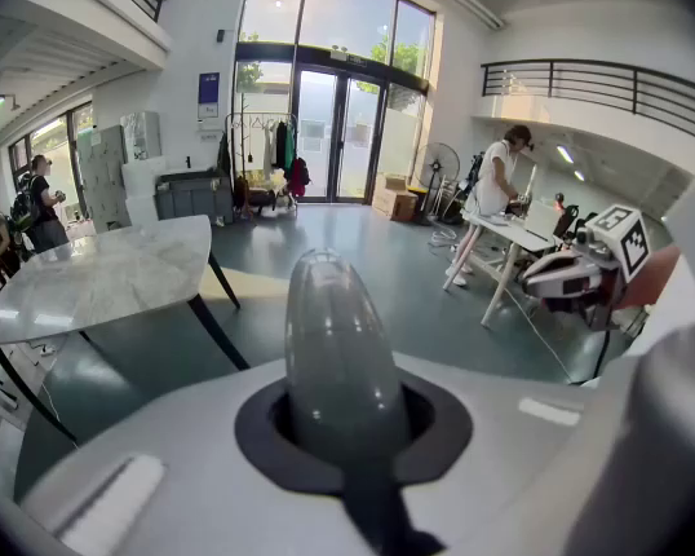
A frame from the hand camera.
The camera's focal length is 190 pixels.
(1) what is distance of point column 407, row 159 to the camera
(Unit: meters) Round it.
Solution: 3.10 m
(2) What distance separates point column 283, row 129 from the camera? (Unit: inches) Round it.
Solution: 74 in
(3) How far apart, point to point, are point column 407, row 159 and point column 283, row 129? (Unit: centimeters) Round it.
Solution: 228 cm
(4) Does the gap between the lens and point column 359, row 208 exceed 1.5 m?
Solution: yes
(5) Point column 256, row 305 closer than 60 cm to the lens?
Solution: no
